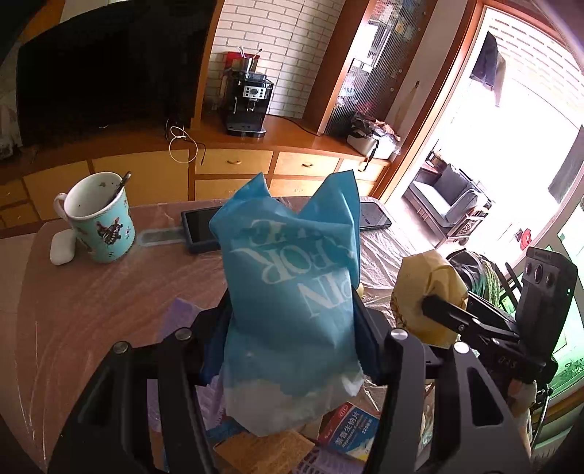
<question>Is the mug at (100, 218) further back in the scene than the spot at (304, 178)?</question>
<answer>no</answer>
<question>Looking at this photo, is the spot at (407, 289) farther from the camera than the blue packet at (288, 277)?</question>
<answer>yes</answer>
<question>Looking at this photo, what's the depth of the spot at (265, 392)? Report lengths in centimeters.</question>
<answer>around 7.7 centimeters</answer>
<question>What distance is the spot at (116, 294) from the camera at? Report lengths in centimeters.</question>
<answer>around 19.4 centimeters</answer>
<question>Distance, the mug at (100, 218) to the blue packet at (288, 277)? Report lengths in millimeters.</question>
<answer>around 217 millimeters</answer>
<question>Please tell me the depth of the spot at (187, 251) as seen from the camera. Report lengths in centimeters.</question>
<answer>around 26.5 centimeters</answer>
